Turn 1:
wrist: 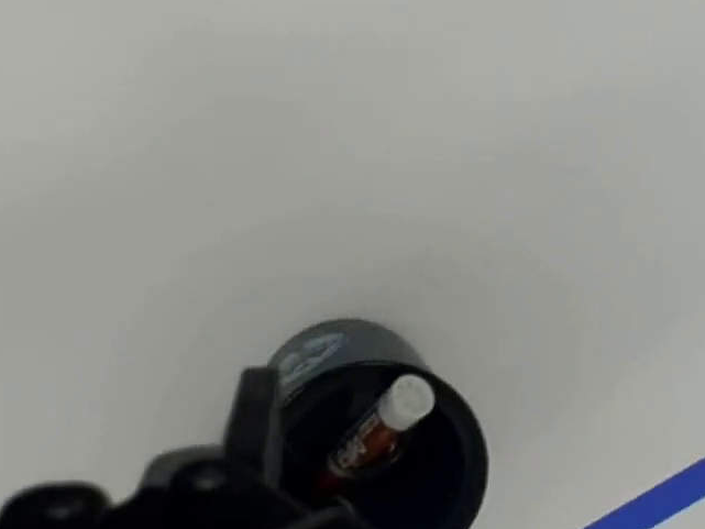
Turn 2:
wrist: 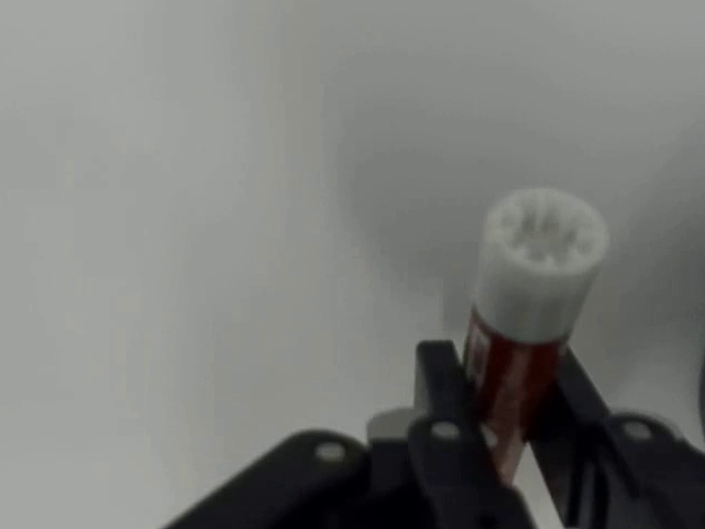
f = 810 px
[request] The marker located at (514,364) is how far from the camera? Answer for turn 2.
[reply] Roughly 13.3 cm from the viewpoint.
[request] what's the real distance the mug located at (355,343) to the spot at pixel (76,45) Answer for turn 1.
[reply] The distance is about 19.0 cm.
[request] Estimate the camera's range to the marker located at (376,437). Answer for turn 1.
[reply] It's about 34.7 cm away.
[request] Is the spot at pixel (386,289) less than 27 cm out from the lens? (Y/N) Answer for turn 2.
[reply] Y
